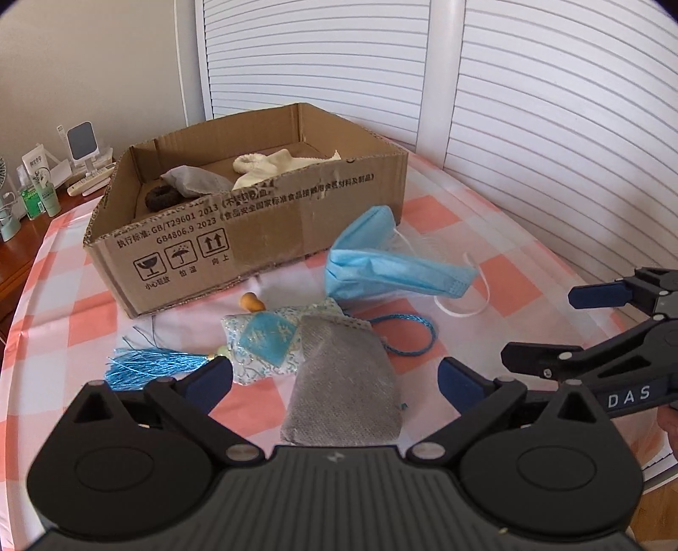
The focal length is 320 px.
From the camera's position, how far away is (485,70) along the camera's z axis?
303mm

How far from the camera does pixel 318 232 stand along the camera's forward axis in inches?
9.49

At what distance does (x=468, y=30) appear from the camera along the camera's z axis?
0.281 m

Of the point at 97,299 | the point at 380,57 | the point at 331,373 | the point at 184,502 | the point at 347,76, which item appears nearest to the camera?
the point at 184,502

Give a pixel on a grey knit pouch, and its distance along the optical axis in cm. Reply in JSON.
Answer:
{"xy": [343, 420], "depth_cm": 14.6}

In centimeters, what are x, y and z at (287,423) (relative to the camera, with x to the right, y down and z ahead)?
(-2.4, 6.9, 14.4)

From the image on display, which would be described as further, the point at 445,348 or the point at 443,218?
the point at 443,218

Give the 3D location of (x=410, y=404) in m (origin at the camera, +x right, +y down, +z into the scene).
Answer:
(0.042, 0.069, 0.169)

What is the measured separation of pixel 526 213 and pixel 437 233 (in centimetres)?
20.5

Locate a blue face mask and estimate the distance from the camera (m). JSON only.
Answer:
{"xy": [382, 263], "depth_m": 0.185}

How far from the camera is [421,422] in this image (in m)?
0.160

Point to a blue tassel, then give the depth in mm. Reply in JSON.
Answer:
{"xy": [144, 367], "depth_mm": 179}

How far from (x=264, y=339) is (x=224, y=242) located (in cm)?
7.6

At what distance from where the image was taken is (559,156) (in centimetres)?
30.2

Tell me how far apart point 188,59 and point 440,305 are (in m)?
0.981

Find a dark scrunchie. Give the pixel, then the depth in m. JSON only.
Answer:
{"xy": [161, 197], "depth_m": 0.281}

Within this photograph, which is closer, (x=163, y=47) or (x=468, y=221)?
(x=468, y=221)

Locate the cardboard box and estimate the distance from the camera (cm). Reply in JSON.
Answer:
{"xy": [254, 229], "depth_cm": 21.2}

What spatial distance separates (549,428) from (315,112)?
40.2cm

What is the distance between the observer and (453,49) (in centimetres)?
31.0

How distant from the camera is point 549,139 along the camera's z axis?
0.983 ft

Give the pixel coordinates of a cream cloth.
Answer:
[293, 163]

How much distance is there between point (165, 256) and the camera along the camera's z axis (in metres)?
0.189
